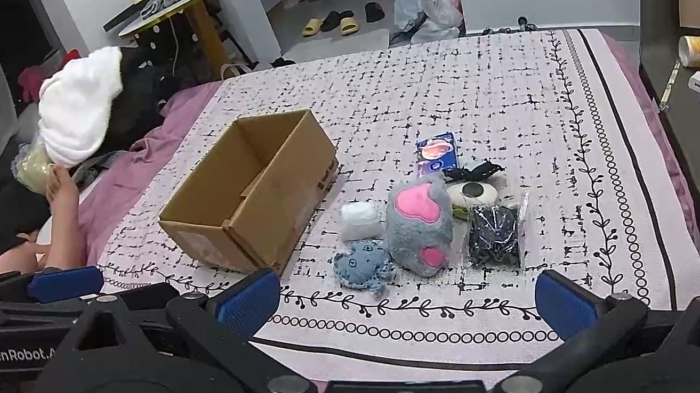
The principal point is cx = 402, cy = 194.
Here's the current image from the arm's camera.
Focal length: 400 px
Input: Locate the small blue plush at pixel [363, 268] in 3D relative to the camera. Output x, y, z in mm, where the axes are x right, y down, z forward.
Output: (-47, 99, 418)
